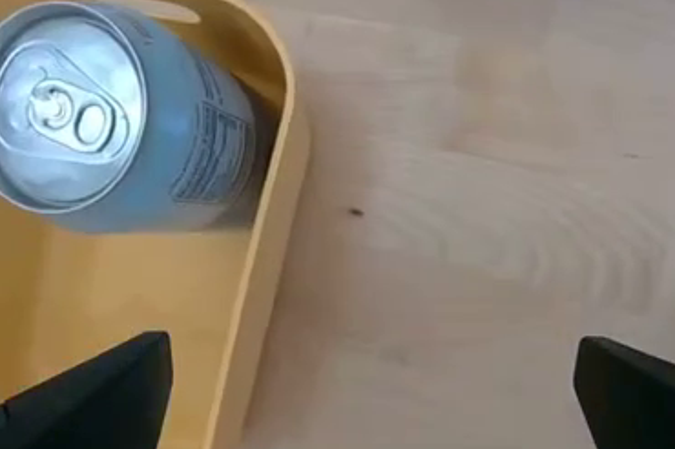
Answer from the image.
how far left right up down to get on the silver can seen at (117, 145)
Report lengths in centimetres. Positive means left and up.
+6.2, +2.8
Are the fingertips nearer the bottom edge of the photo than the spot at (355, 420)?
no
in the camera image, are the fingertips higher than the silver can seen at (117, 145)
no
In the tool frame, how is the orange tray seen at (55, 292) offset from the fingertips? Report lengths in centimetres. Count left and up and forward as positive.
+14.1, -6.6, +16.9
